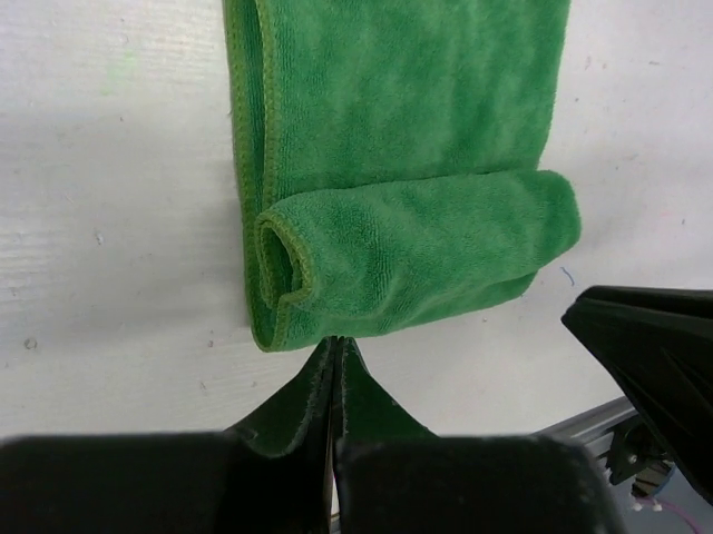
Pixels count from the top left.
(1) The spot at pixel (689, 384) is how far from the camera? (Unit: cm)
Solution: 15.2 centimeters
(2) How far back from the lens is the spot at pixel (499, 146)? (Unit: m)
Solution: 0.210 meters
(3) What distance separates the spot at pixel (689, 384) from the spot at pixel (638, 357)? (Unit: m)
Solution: 0.017 meters
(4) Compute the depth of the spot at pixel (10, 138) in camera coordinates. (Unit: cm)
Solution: 13.8 centimeters
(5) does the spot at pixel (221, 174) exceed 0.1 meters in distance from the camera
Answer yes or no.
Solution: yes
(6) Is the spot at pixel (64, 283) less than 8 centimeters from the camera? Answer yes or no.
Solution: no
